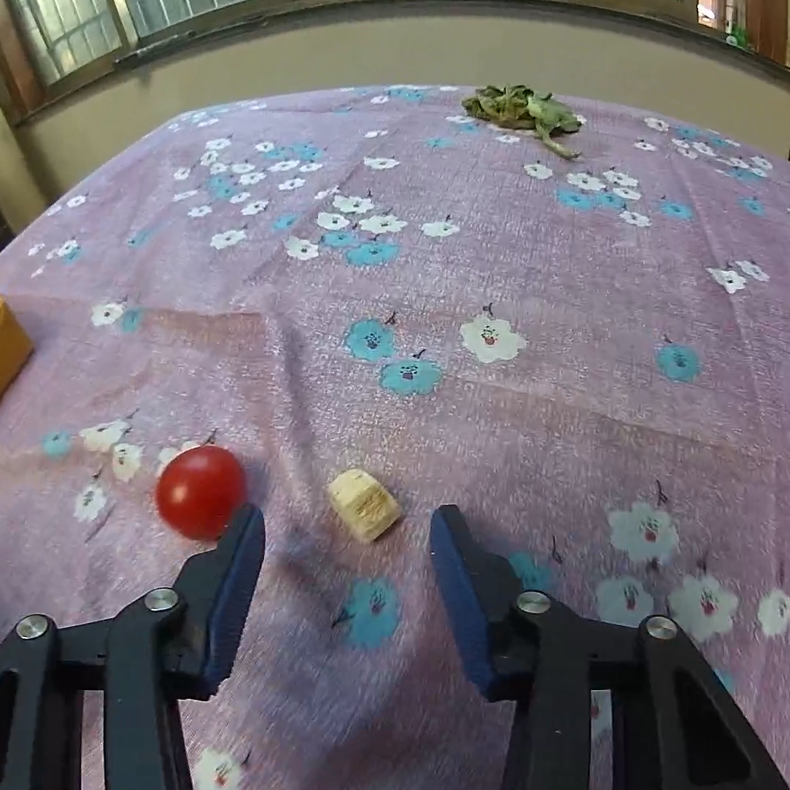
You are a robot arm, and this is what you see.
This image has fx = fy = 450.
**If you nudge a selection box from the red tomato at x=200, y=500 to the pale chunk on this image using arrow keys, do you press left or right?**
Right

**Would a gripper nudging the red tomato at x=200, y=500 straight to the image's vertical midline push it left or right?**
Right

